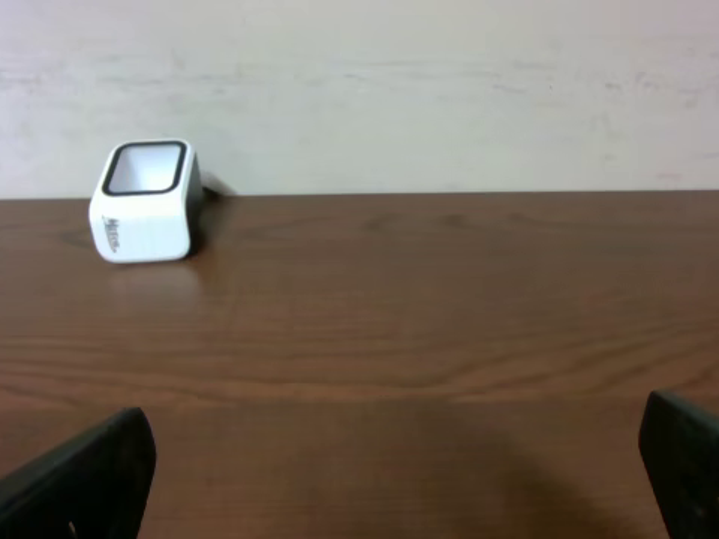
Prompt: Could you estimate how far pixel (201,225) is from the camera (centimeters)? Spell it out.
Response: fifty-five centimetres

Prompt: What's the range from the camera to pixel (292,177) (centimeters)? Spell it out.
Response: sixty-one centimetres

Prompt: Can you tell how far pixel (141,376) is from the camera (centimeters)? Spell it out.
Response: thirty-five centimetres

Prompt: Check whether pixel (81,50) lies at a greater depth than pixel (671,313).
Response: yes

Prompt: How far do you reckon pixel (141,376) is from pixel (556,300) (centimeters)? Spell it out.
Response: thirty-three centimetres

